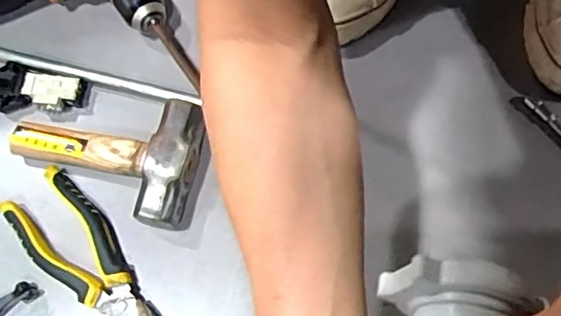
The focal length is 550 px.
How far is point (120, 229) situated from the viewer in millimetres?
475

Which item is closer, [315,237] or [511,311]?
[511,311]

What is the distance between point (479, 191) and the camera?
0.478 m

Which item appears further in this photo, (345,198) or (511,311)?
(345,198)

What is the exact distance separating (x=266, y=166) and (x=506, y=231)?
26.5cm

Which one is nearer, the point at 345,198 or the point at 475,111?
the point at 345,198

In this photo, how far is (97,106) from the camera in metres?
0.525

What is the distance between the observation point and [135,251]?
0.471 m

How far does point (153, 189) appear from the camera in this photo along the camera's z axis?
457mm

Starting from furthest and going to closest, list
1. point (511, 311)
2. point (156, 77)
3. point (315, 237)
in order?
point (156, 77) > point (315, 237) > point (511, 311)

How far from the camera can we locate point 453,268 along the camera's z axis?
0.268 meters

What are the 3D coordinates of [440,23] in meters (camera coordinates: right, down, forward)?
(0.157, -0.131, 0.542)

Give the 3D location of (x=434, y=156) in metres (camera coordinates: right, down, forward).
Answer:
(0.141, 0.000, 0.496)

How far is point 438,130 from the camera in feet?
1.658

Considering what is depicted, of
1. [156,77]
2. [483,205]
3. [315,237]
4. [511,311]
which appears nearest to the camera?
[511,311]

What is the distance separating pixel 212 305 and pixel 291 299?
181 millimetres

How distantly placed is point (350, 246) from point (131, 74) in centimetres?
31.6

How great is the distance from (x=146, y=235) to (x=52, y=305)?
95 mm

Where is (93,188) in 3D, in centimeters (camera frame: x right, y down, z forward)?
(-16.5, 2.7, 48.8)

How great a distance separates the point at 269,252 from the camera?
29.8 cm

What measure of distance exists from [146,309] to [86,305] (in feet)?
0.162

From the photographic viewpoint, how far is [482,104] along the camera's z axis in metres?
0.510

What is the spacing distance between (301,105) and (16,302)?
1.039ft
